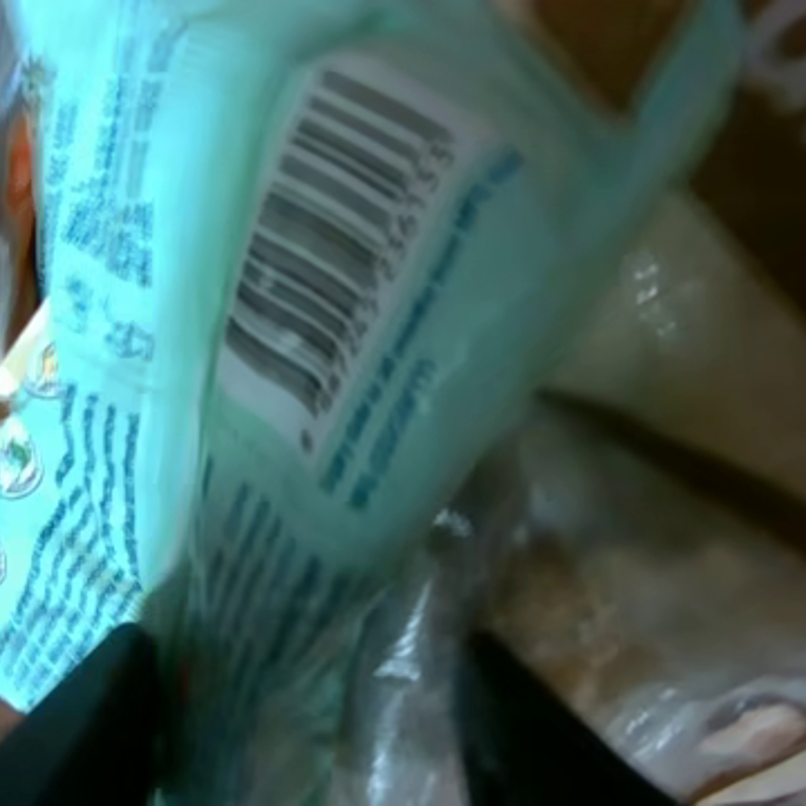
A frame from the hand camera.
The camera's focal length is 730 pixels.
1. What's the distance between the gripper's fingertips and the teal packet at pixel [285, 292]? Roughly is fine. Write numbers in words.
five centimetres
